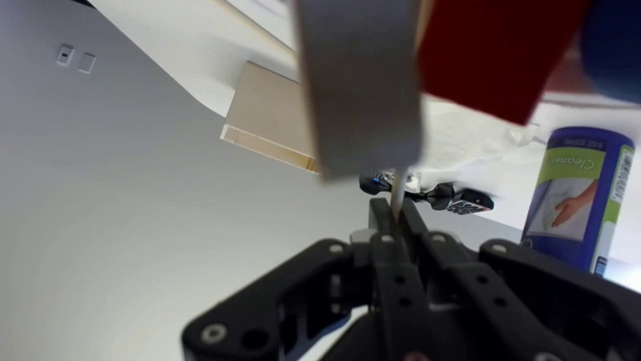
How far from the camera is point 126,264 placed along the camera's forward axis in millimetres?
2539

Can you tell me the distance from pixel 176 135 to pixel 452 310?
2.820 metres

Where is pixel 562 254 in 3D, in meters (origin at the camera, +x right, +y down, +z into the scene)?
(0.152, 0.047, 0.233)

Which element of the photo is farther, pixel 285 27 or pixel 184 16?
pixel 184 16

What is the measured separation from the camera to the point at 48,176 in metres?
2.547

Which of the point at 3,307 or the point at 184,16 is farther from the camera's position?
the point at 3,307

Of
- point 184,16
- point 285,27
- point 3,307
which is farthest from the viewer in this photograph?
point 3,307

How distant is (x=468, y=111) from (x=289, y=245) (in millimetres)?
2476

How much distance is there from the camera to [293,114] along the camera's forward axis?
352mm

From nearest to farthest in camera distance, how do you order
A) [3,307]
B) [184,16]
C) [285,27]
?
1. [285,27]
2. [184,16]
3. [3,307]

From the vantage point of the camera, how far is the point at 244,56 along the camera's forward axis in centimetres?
33.7

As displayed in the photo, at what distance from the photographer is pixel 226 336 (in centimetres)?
8.4

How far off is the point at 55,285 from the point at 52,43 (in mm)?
1709

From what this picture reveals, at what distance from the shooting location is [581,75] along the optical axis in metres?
0.190

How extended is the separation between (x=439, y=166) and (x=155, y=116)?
2.721 meters

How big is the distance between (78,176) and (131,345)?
1.217 m

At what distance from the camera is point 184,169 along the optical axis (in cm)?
264.6

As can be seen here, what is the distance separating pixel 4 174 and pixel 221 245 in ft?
5.064

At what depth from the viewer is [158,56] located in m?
0.424

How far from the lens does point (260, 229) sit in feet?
8.702

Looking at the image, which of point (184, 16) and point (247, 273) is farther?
point (247, 273)

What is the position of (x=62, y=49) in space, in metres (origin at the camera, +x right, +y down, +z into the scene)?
(-1.876, -0.949, 2.651)

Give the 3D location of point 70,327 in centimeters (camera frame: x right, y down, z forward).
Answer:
(-169.3, 97.9, 246.8)
